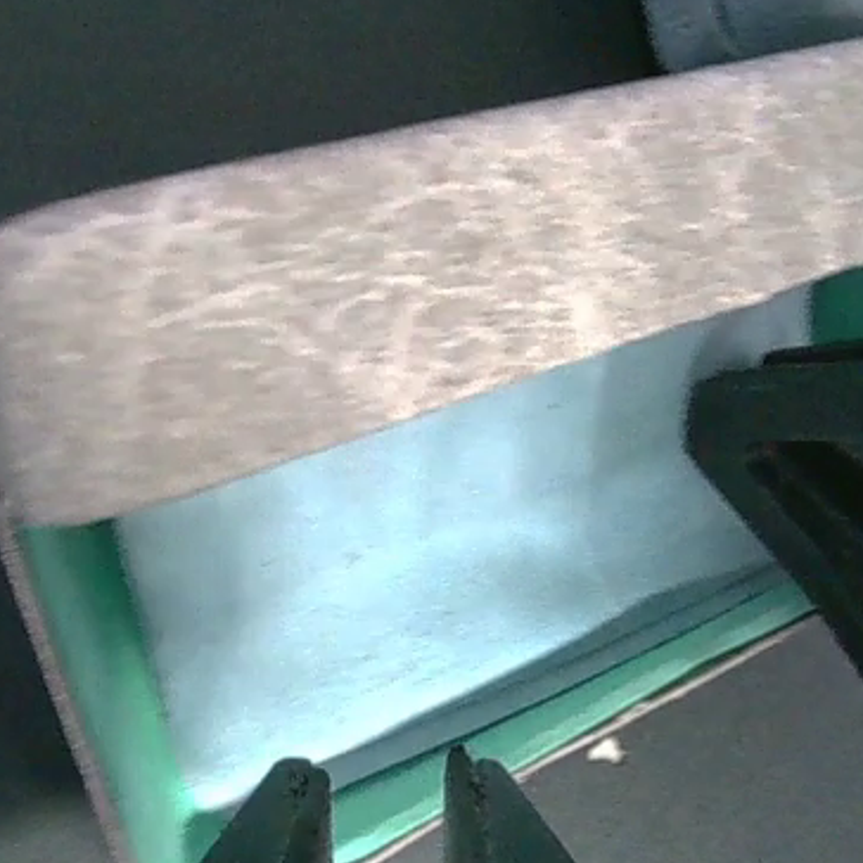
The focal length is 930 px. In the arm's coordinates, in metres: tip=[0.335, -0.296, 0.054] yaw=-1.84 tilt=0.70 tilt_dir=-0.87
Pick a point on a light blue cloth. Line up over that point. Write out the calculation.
Light blue cloth: pixel (375, 596)
Where the gripper would land: (275, 747)
Offset right in the image ≈ 0.014 m
Offset up in the image ≈ 0.021 m
Image right, in the arm's axes = (cos(yaw), sin(yaw)) = (cos(-1.84), sin(-1.84)) = (-0.266, -0.964)
Image up, in the arm's axes = (-sin(yaw), cos(yaw)) = (0.964, -0.266)
Move = offset right × image right + offset up × image up = 0.014 × (-0.266, -0.964) + 0.021 × (0.964, -0.266) = (0.017, -0.019) m
Goal = tip + move = (0.335, -0.296) + (0.017, -0.019) = (0.352, -0.315) m
Length of the move = √(0.017² + (-0.019)²) = 0.025 m
Lined up to begin with (within 0.02 m)? 0.025 ≥ 0.02, so no
